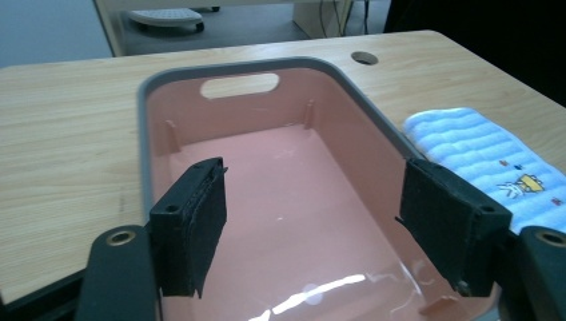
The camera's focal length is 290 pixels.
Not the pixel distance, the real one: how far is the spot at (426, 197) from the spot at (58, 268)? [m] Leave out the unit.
0.267

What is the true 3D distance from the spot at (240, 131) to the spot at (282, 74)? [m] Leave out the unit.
0.082

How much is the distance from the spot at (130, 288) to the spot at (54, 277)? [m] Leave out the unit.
0.233

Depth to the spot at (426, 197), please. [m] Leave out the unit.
0.086

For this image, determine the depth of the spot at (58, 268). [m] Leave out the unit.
0.223

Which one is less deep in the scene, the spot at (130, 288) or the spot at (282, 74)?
spot at (130, 288)

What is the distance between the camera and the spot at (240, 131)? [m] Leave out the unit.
0.340

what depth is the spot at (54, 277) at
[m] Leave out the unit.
0.219

